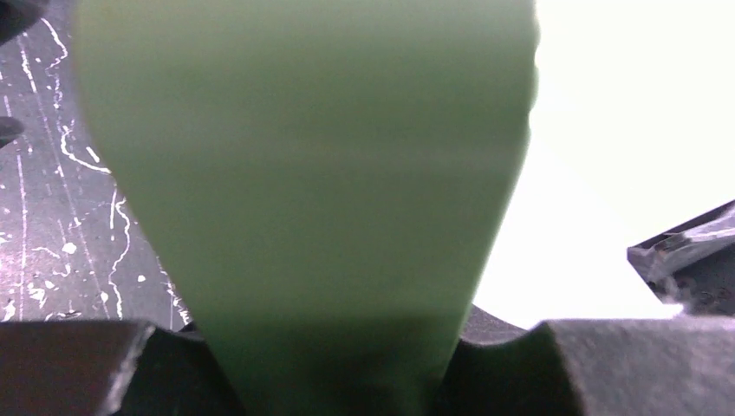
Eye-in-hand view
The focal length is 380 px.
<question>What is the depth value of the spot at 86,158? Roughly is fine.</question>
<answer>0.24 m</answer>
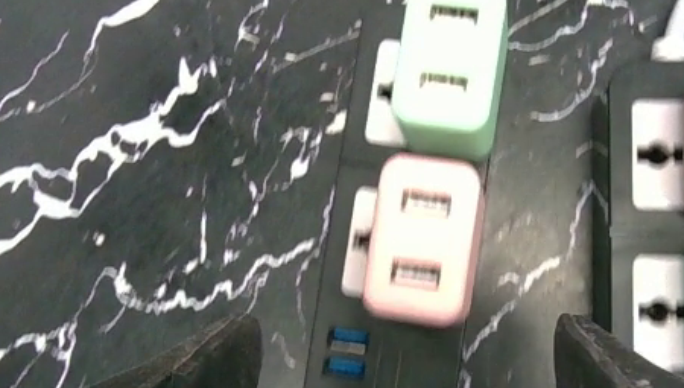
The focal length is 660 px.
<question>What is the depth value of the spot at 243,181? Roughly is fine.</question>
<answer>0.26 m</answer>
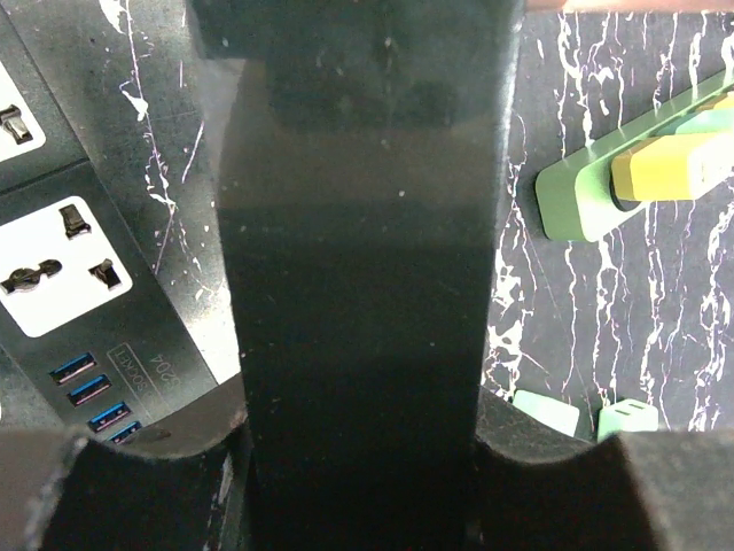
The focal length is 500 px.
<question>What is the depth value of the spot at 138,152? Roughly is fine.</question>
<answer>0.19 m</answer>
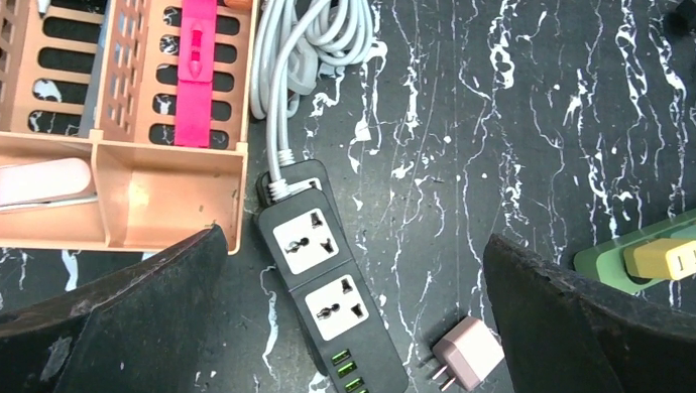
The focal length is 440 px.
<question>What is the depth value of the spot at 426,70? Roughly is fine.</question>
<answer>0.39 m</answer>
